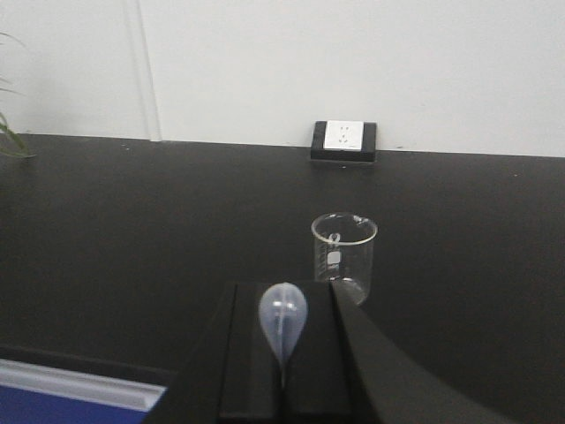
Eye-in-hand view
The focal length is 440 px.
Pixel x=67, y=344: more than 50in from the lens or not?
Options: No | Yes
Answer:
No
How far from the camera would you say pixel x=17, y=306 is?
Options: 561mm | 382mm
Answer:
561mm
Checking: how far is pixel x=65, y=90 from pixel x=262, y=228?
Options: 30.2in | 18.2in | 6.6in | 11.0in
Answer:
30.2in
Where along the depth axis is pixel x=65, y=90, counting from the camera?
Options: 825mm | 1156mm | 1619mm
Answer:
1156mm
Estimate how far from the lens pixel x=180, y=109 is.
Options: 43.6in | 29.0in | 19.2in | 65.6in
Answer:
43.6in
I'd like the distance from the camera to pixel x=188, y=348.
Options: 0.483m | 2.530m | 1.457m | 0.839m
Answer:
0.483m
